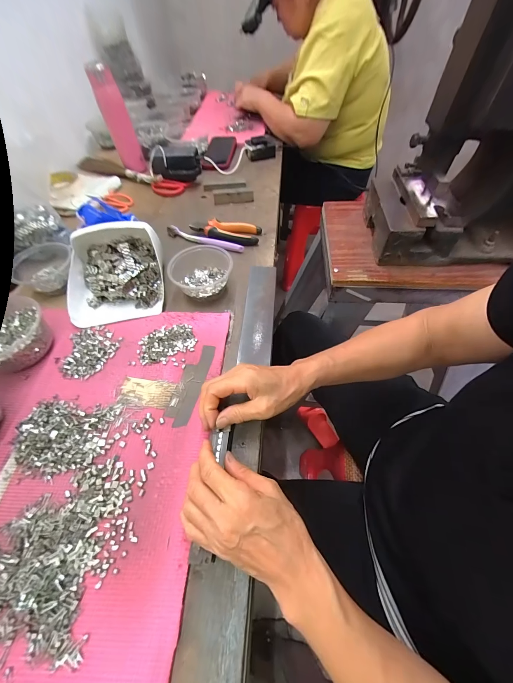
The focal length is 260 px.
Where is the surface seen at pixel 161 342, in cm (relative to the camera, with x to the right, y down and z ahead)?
(-14.3, 0.2, 39.8)

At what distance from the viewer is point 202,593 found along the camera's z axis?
25.3 centimetres

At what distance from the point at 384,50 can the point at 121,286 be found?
1054 millimetres

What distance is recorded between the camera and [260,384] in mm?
290

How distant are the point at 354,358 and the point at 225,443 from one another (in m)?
0.190

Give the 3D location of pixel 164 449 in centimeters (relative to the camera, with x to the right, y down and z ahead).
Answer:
(-11.1, 13.0, 31.9)

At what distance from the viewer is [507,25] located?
322 mm

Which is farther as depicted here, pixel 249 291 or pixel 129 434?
pixel 249 291

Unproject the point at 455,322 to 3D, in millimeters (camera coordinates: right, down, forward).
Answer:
(233, -22, 310)

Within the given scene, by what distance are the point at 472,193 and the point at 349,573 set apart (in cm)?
68.1

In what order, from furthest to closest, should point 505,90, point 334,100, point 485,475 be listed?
point 334,100, point 505,90, point 485,475

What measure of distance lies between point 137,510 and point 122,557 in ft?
0.131

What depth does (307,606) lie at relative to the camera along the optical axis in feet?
0.700

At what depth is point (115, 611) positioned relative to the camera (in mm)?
241

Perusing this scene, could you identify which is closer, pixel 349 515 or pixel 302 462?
pixel 349 515

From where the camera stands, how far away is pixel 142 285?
1.469 feet

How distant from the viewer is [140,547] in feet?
0.876

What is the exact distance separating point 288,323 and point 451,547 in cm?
42.7

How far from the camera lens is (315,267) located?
2.741 ft

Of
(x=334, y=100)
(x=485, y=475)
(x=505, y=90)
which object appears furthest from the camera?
(x=334, y=100)

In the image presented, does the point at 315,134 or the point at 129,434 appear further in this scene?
the point at 315,134

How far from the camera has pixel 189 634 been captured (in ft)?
0.777

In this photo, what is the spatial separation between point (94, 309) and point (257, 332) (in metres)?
0.280
